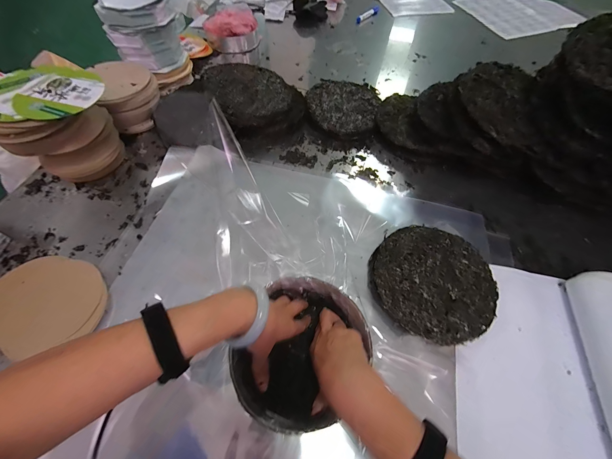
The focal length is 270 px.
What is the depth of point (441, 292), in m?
0.46
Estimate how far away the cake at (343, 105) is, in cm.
71.8
